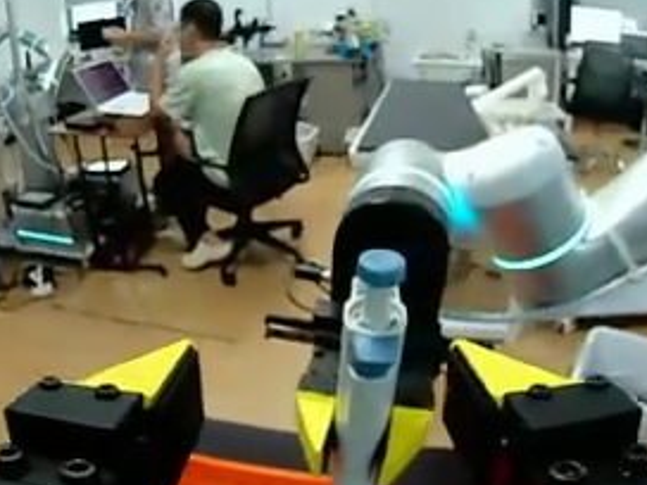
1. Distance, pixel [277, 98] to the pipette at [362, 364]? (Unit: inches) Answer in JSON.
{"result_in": 74.8}
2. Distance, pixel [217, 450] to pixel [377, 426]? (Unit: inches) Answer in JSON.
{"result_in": 15.3}
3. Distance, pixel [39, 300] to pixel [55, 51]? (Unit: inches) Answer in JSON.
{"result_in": 59.8}
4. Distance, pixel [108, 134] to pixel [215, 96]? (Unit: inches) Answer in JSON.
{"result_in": 20.5}
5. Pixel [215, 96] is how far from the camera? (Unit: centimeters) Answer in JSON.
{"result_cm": 194.8}
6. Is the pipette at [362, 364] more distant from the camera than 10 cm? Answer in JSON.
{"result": true}
